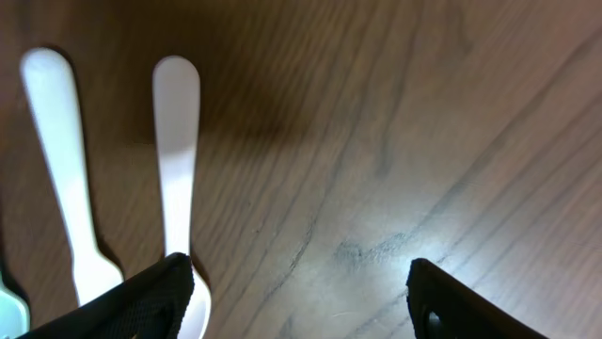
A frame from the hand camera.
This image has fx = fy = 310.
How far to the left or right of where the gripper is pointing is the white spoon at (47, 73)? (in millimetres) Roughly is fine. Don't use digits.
one hundred twenty-six millimetres to the left

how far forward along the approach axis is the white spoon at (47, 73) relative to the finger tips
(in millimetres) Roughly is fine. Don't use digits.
eighty-five millimetres

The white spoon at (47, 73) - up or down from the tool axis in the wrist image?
up

